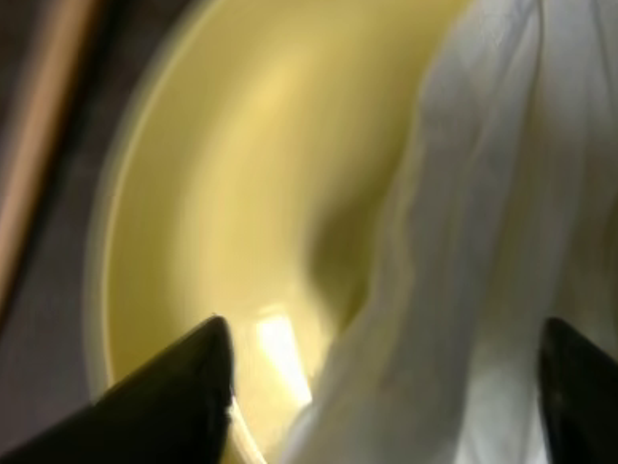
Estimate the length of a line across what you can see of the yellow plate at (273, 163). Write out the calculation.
Actual size ≈ 5.8 cm
Edge pixels: (140, 94), (385, 186)
Apparent size = sqrt((385 - 140)^2 + (186 - 94)^2) = 262 px
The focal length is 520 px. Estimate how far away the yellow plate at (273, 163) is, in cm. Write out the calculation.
Depth = focal length * actual size / apparent size = 520 * 5.8 / 262 = 11.5 cm
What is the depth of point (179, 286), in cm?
12.6
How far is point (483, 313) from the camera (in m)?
0.097
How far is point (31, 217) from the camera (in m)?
0.137
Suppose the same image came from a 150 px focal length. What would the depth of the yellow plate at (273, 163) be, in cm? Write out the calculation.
Depth = focal length * actual size / apparent size = 150 * 5.8 / 262 = 3.3 cm
